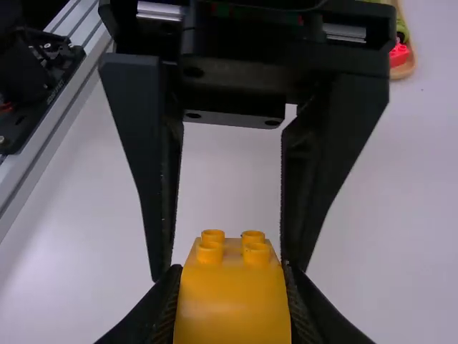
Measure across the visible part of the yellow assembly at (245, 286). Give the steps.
Real size ≈ 3.0 cm
Edges: (179, 286), (285, 286)
Size in pixels = 285 − 179 = 106 px
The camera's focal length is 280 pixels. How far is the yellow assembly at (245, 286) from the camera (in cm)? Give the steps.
Distance from the camera = focal length × real size ÷ size in pixels = 280 × 3.0 ÷ 106 = 7.9 cm
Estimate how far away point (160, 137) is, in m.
0.090
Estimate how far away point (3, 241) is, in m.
0.309
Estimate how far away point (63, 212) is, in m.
0.321
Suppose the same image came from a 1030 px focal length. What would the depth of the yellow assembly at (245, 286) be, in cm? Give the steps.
Distance from the camera = focal length × real size ÷ size in pixels = 1030 × 3.0 ÷ 106 = 29.2 cm
